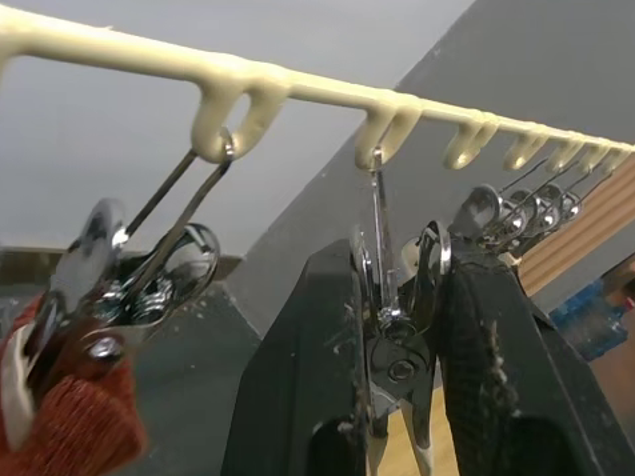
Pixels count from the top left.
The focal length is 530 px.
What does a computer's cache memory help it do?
Reach frequently used data faster
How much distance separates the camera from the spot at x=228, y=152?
Around 9.1 cm
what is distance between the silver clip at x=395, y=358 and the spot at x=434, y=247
Around 2.0 cm
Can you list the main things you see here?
Cream rail with loops, metal clips, reddish fabric, dark gripper jaws, blue object
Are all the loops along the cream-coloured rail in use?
No, some of the loops are empty while others have metal clips hanging from them.
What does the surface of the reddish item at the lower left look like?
It has a coarse, fuzzy, knitted-looking texture.
